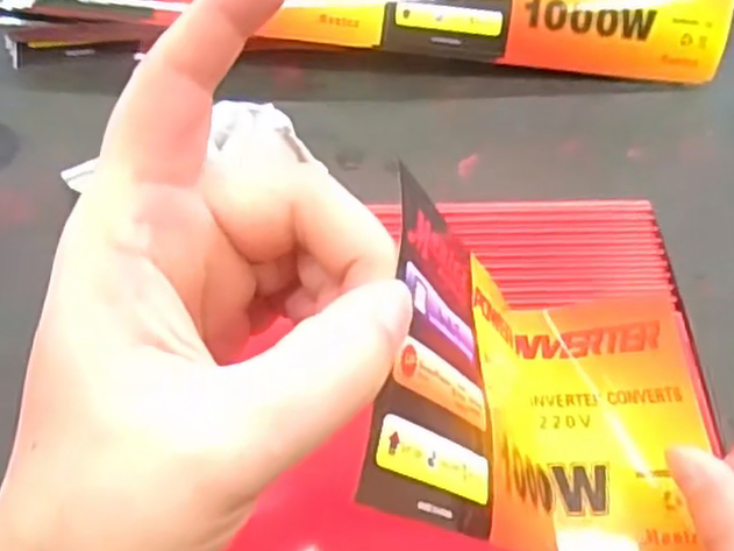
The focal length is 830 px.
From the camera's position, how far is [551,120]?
0.420 m

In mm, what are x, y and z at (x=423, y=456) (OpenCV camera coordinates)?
(12, 40, 192)

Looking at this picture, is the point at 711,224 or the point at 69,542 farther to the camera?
the point at 711,224

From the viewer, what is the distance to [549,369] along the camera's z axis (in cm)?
28.4

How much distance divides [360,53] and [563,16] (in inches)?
3.89

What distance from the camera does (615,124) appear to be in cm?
42.0

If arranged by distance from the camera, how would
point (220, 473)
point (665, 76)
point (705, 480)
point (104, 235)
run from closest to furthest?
point (220, 473) < point (104, 235) < point (705, 480) < point (665, 76)

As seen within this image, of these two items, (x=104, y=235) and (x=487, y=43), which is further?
(x=487, y=43)

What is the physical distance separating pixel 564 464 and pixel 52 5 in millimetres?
302

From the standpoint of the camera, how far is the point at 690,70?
425 mm

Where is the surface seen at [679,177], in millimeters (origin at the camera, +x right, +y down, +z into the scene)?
(144, -46, 405)

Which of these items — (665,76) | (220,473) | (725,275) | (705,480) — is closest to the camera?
(220,473)

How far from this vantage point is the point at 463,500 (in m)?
0.207

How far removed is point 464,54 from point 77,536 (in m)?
0.309

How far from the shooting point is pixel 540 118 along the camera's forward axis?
1.377 feet

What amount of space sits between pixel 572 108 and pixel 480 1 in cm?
7.1

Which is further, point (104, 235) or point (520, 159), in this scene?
point (520, 159)

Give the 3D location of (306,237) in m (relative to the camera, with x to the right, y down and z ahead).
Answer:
(-0.014, -0.009, 0.193)

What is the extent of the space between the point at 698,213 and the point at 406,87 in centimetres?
14.7

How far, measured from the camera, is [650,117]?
1.383ft

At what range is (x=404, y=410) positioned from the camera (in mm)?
186

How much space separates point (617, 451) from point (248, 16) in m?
0.178

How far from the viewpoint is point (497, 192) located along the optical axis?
0.396 metres
